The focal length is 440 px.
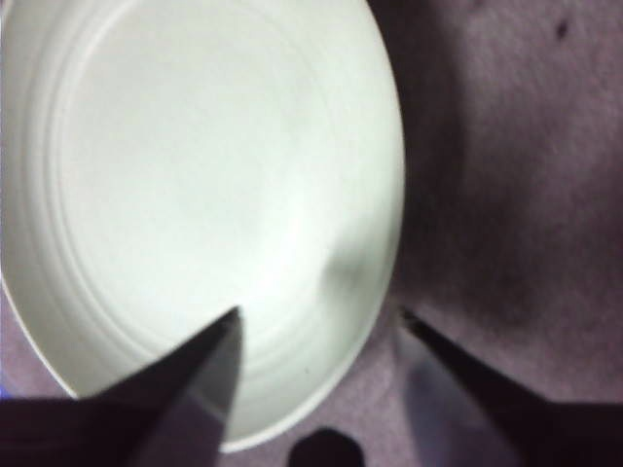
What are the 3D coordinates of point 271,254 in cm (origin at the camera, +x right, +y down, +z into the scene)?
(-1.8, 0.8, 16.2)

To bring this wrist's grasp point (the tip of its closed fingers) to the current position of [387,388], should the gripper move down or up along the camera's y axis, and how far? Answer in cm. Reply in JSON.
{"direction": "down", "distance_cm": 2.9}

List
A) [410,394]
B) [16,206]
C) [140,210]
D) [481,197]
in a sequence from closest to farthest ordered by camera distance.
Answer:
[410,394] → [481,197] → [140,210] → [16,206]

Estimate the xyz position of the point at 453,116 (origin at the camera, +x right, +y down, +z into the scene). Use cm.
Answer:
(4.1, -3.5, 13.4)

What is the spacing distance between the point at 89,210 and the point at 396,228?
5.95 inches

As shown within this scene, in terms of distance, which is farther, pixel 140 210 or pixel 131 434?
pixel 140 210

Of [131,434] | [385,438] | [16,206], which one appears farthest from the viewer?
[16,206]

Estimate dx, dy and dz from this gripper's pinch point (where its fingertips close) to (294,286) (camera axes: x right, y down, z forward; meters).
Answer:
(-0.009, -0.006, 0.024)

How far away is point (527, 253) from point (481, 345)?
0.105 ft

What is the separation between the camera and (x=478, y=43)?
0.424ft

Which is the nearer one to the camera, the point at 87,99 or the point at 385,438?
the point at 385,438

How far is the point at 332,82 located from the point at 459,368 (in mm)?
91

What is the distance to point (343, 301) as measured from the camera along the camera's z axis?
0.461ft

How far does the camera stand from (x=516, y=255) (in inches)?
5.13

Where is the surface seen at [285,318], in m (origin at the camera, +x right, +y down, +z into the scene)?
(-0.012, 0.032, 0.160)

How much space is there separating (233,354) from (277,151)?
0.074 meters

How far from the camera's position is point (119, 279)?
7.85 inches

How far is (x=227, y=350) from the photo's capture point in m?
0.108

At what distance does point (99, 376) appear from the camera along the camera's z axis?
19.4cm

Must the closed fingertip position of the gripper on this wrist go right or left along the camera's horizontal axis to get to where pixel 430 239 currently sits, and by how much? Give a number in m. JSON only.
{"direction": "right", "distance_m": 0.036}

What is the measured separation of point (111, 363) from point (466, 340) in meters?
0.152

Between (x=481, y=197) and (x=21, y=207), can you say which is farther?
(x=21, y=207)

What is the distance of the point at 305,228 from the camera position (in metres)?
0.154

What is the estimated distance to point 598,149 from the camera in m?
0.119

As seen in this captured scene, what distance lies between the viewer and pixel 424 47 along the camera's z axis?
0.136m

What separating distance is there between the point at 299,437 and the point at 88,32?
18.9 cm

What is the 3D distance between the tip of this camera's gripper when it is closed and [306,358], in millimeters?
22
